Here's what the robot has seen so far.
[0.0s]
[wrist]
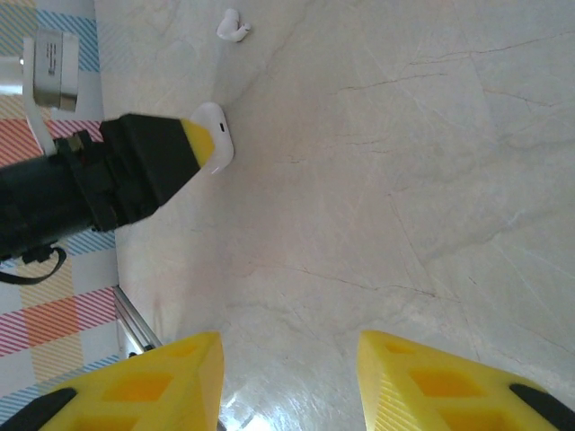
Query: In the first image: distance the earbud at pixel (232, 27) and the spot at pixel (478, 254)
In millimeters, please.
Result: 239mm
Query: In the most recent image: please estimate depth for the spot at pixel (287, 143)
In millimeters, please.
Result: 255mm
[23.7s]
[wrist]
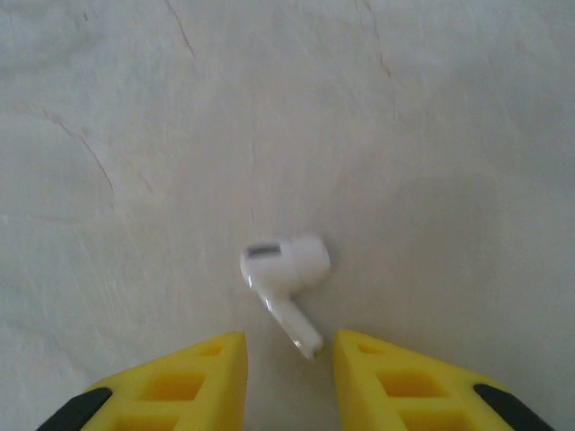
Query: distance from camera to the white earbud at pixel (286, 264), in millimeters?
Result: 99mm
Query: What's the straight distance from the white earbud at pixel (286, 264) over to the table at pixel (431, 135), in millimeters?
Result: 51mm
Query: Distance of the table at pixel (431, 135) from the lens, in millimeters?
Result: 87mm
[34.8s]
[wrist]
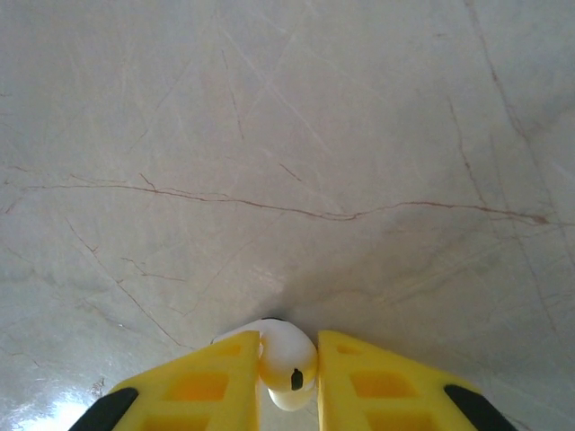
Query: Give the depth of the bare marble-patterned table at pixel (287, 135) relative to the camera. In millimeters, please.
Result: 85mm
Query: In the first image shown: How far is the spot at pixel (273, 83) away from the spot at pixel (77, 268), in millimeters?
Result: 639mm
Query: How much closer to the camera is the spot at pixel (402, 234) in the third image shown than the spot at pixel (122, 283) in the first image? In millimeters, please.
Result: 616mm
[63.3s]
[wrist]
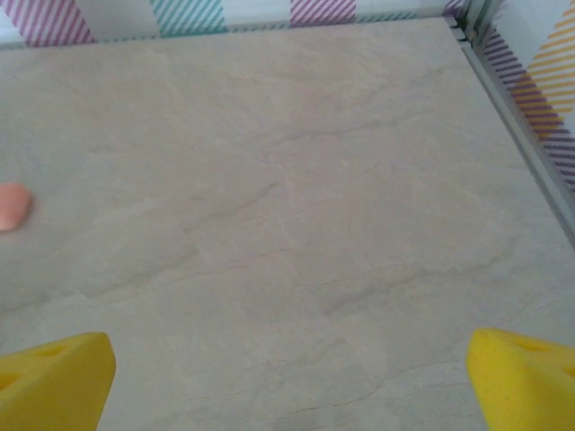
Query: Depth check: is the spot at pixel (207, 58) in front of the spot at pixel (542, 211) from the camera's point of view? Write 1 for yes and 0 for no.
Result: 0
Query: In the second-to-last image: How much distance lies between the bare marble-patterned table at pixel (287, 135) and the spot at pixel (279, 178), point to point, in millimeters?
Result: 11mm
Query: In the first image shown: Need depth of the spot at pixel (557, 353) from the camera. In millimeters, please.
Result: 145mm
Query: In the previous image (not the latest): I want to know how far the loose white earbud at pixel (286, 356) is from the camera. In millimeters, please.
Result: 86mm
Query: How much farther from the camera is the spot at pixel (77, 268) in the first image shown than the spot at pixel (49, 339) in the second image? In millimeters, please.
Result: 571mm
